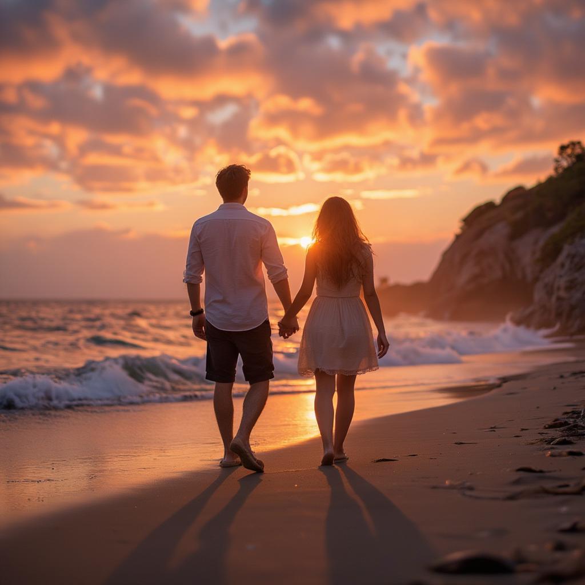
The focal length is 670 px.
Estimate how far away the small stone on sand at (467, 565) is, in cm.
243.8
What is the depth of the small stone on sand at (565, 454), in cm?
422.7
